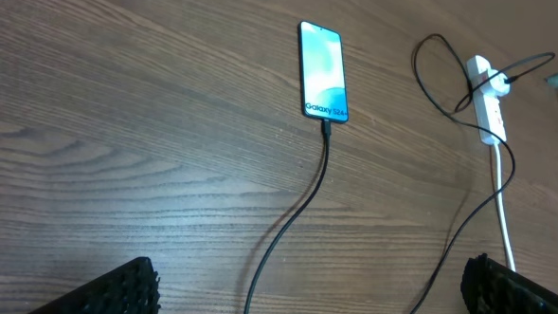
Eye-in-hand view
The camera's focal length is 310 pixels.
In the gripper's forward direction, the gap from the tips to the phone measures 0.429 m.
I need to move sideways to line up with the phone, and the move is 0.025 m right.
